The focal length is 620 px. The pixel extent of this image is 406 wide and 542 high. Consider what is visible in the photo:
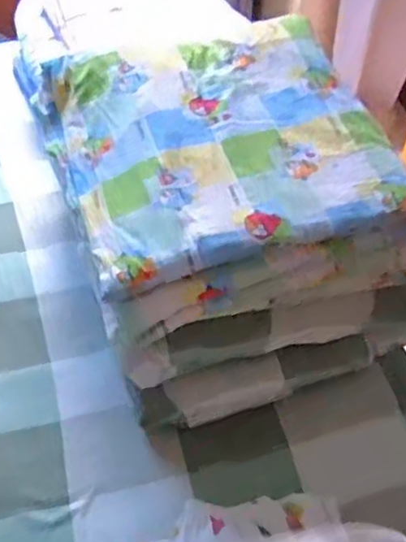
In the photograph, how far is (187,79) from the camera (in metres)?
1.14

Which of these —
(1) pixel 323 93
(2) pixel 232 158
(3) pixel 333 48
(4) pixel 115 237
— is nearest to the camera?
(4) pixel 115 237

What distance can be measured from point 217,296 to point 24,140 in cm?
80.7

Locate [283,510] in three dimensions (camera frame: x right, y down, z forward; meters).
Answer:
(0.126, 0.372, 0.950)

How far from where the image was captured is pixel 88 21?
58.87 inches

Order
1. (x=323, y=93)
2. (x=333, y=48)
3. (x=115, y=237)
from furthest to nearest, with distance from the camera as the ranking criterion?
(x=333, y=48)
(x=323, y=93)
(x=115, y=237)

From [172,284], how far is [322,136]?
0.38 meters

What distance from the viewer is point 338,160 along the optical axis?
104.7cm

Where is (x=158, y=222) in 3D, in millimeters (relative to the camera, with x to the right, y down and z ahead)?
(-65, -68, 909)

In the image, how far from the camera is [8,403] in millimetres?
1071

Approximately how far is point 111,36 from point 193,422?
0.91 m

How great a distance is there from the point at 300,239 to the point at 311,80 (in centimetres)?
34.4

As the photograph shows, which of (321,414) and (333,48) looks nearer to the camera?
(321,414)

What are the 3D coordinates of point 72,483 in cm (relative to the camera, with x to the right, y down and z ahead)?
(-21.4, 35.0, 98.2)

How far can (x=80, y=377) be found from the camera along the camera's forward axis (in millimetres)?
1135

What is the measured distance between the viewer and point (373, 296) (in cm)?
107.7

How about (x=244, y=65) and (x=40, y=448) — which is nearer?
(x=40, y=448)

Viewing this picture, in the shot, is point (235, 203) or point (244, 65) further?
point (244, 65)

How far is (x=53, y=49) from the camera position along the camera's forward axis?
1.51 m

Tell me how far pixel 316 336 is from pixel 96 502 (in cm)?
45.2

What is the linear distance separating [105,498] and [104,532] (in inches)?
2.21

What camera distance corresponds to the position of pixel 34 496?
0.96 meters

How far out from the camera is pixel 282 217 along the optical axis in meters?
0.94
